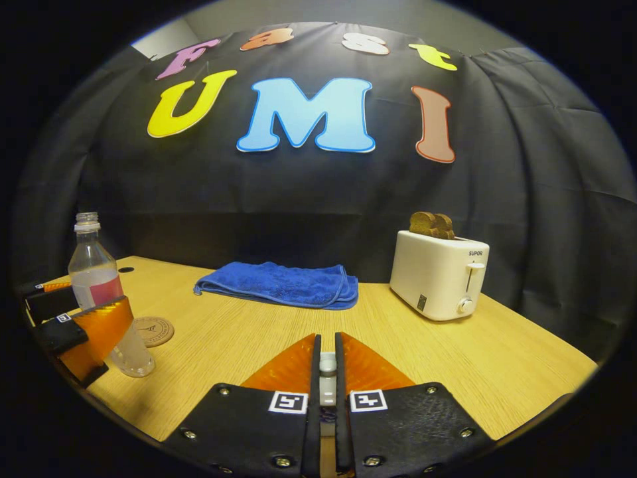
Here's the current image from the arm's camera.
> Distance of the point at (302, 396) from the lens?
6.1 centimetres.
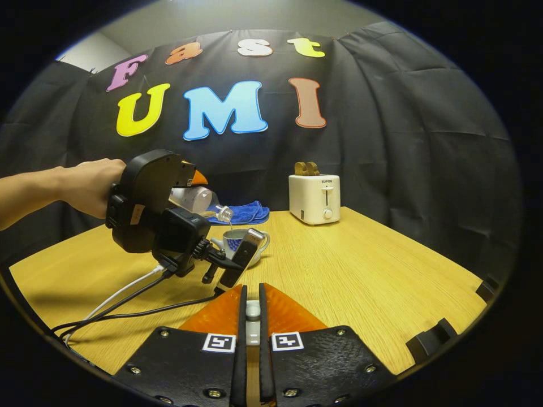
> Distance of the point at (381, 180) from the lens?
67.4 centimetres.
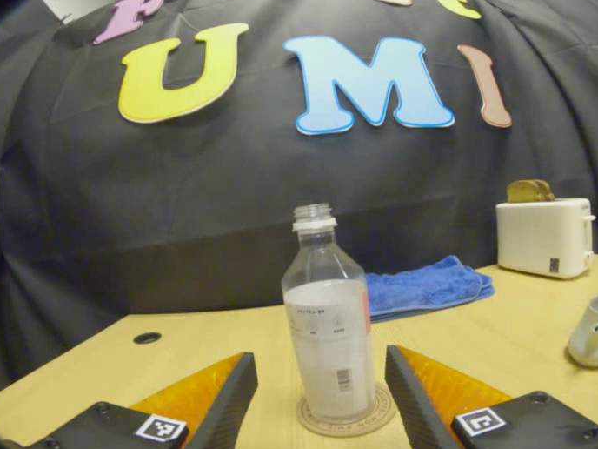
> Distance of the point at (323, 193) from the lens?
56.8 centimetres.
